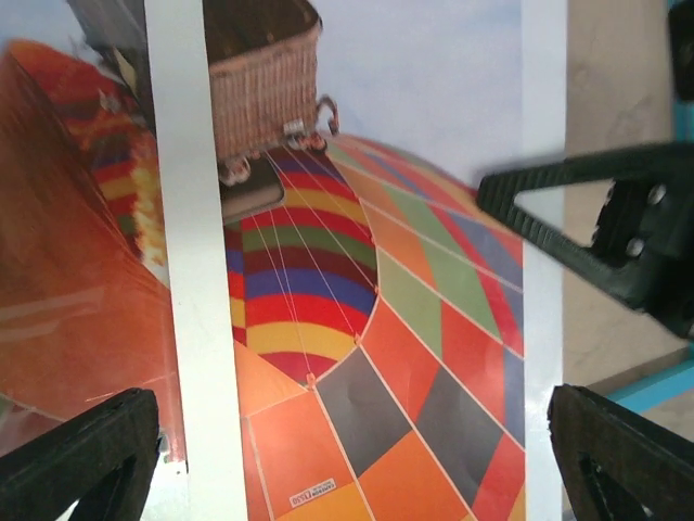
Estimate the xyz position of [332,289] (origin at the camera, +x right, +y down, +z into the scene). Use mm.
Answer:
(-8, 13, 211)

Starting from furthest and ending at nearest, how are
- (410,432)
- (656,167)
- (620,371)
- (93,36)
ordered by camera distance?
1. (620,371)
2. (410,432)
3. (93,36)
4. (656,167)

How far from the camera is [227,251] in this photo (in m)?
0.204

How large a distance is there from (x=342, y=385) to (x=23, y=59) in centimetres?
19.9

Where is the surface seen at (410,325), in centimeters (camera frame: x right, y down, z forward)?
(3.1, 3.2, 21.4)

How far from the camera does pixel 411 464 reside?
0.711 feet

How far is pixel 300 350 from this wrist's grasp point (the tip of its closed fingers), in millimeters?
118

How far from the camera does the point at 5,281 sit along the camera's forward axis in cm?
17.1

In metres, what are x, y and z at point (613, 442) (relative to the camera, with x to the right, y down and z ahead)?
(0.045, 0.031, 0.072)

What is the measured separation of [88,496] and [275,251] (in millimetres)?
139

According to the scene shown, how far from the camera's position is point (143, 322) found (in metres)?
0.191

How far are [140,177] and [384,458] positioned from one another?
180 mm

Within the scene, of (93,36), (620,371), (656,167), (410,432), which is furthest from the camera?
(620,371)

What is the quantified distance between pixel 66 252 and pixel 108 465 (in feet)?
0.442

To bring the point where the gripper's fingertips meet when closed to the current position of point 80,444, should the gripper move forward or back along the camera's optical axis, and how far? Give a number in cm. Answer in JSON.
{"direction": "back", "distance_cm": 2.6}

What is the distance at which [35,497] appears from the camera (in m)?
0.060

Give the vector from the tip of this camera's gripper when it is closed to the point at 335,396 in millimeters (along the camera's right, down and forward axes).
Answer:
(-8, 34, 116)

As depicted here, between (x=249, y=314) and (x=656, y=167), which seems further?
(x=249, y=314)

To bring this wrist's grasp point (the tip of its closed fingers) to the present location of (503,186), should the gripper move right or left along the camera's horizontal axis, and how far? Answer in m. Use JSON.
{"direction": "right", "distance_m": 0.065}

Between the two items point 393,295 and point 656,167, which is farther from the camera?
point 393,295

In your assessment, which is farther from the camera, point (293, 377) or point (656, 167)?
point (293, 377)

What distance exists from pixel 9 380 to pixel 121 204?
0.085 meters

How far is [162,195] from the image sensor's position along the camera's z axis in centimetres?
19.3

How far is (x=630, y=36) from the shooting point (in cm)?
40.0

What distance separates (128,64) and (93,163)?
46 millimetres

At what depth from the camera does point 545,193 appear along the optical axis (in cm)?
19.5

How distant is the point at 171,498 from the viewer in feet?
0.642
